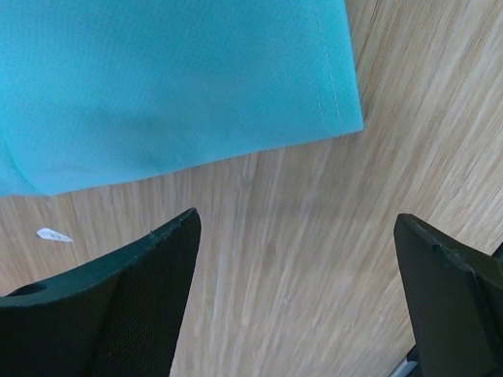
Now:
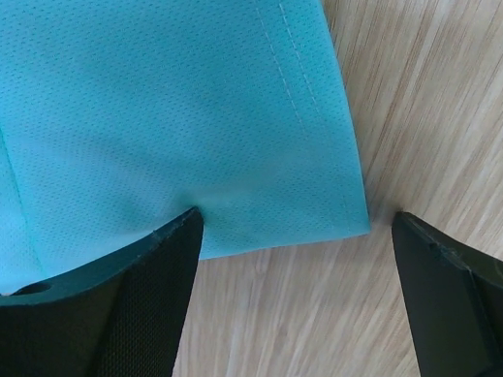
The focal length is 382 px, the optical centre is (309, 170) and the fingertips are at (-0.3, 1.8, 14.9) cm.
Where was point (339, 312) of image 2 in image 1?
[329, 226]
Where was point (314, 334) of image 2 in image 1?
[303, 251]
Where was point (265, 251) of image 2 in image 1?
[251, 156]
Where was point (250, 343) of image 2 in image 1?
[238, 262]
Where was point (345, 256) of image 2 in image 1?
[335, 161]
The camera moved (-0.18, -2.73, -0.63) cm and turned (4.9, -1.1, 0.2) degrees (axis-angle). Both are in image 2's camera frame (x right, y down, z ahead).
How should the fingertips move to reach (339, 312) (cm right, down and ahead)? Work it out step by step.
In image 1: (329, 226)
Lens distortion: small
Without the rotation = (329, 226) rotated by (-4.9, 1.1, -0.2) degrees = (337, 260)
Parallax in y = 260 - 312 = -52 px
Pixels from centre = 260 - 170 = 90 px
Depth = (focal length × move down - pixels from centre × move ahead) / parallax = (382 × (-2.73) - 90 × (-0.63)) / (-52) = (-1042.86 - (-56.7)) / (-52) = -986.16 / (-52) = 19.0 cm
Right of the camera = (x - centre x) × depth / focal length = (339 - 309) × 19.0 / 382 = 1.5 cm
Down from the camera = (y - centre y) × depth / focal length = (312 - 170) × 19.0 / 382 = 7.1 cm
From the fingertips = (right, down, depth) - fingertips = (1.5, 7.1, 19.0) - (-0.3, 1.8, 14.9) = (1.8, 5.3, 4.1) cm
Between the fingers? no
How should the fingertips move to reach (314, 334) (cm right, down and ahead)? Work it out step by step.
In image 1: (303, 251)
Lens distortion: small
Without the rotation = (303, 251) rotated by (-4.9, 1.1, -0.2) degrees = (311, 286)
Parallax in y = 286 - 334 = -48 px
Pixels from centre = 286 - 170 = 116 px
Depth = (focal length × move down - pixels from centre × move ahead) / parallax = (382 × (-2.73) - 116 × (-0.63)) / (-48) = (-1042.86 - (-73.08)) / (-48) = -969.78 / (-48) = 20.2 cm
Right of the camera = (x - centre x) × depth / focal length = (314 - 309) × 20.2 / 382 = 0.3 cm
Down from the camera = (y - centre y) × depth / focal length = (334 - 170) × 20.2 / 382 = 8.7 cm
From the fingertips = (right, down, depth) - fingertips = (0.3, 8.7, 20.2) - (-0.3, 1.8, 14.9) = (0.6, 6.9, 5.3) cm
Between the fingers? no
